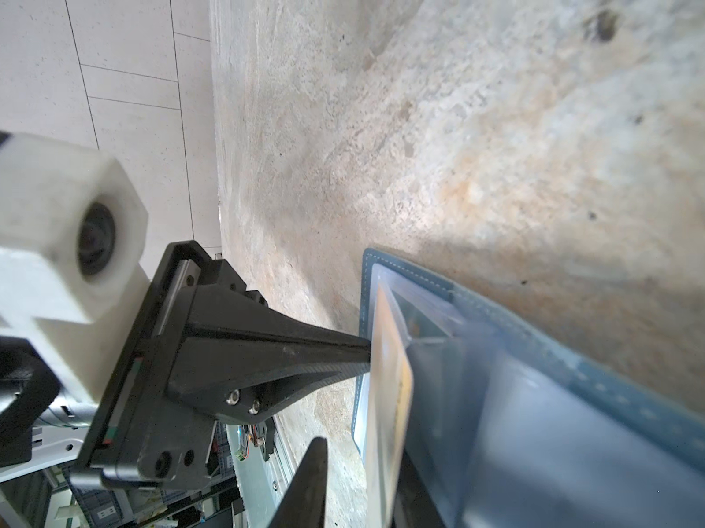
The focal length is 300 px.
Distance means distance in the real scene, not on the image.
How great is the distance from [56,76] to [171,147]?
15.0 cm

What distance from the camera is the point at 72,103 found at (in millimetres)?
449

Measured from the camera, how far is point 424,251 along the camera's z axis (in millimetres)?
112

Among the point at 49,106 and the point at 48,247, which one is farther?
the point at 49,106

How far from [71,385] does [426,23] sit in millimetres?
164

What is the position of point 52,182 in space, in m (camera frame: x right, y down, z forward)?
(-0.065, -0.017, 0.065)

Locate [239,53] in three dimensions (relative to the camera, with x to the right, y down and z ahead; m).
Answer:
(-0.115, -0.198, 0.313)

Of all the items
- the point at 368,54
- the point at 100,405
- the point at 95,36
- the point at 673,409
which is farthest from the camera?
the point at 95,36

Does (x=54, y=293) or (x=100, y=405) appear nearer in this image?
(x=54, y=293)

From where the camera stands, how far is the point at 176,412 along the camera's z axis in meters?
0.110

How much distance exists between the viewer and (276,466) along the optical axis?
13.62 inches

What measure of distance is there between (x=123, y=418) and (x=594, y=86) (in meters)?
0.161

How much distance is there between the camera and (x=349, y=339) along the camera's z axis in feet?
0.421

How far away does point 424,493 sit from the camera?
0.066 m

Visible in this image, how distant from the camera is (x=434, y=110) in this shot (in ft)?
0.343

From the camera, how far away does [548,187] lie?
0.246 ft

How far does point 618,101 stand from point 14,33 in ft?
2.112
